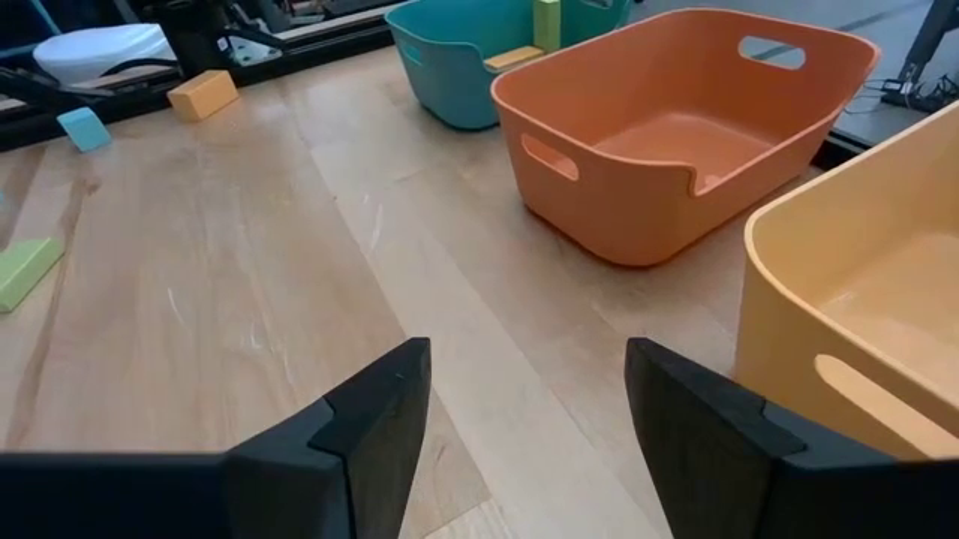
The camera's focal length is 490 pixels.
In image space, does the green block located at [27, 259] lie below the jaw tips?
No.
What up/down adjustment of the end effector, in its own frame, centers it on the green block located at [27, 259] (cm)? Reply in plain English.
The gripper's vertical error to the green block located at [27, 259], expressed in its own frame, is 5.0 centimeters down.
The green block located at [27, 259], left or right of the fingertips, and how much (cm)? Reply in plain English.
In the left-right direction, the green block located at [27, 259] is displaced from the claw by 31.8 centimeters left.
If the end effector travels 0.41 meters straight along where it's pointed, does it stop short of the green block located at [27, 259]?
No.
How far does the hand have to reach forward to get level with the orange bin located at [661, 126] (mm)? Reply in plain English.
To be level with the orange bin located at [661, 126], the gripper must still advance 305 millimeters.
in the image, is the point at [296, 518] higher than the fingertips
No.
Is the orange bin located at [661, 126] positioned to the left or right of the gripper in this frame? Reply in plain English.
To reach the orange bin located at [661, 126], the hand has to go right.
